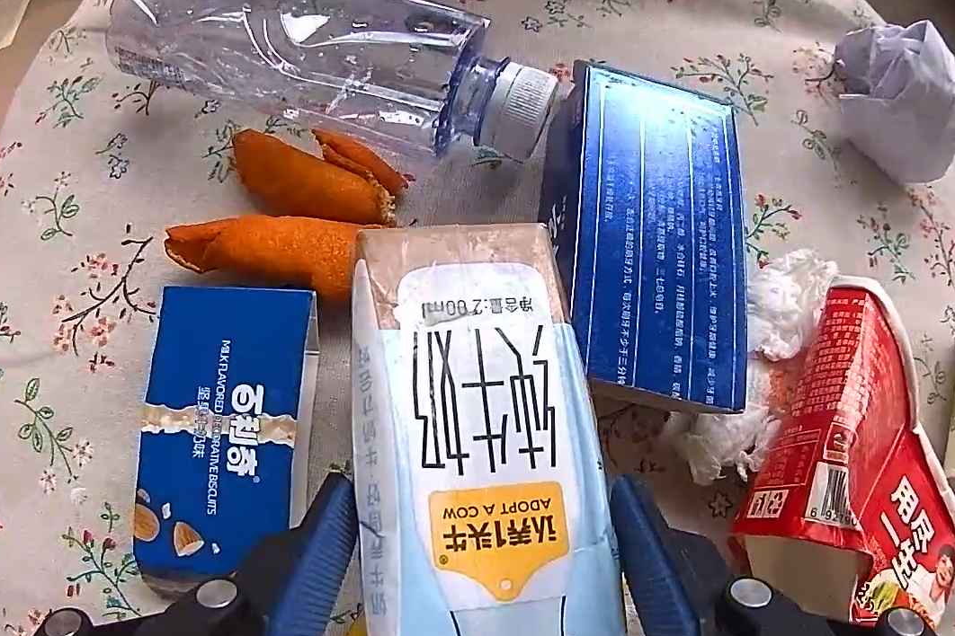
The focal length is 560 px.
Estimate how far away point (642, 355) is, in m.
0.148
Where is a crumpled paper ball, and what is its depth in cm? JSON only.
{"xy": [901, 97], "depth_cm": 17.4}
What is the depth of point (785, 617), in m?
0.065
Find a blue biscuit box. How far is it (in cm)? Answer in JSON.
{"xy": [227, 438], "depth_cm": 15.1}
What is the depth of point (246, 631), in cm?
6.9
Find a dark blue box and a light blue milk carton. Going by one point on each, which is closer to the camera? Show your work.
Dark blue box: pixel (654, 241), depth ≈ 15.5 cm
Light blue milk carton: pixel (487, 474), depth ≈ 10.6 cm
Depths: 10.6 < 15.5
Closer to the camera: light blue milk carton
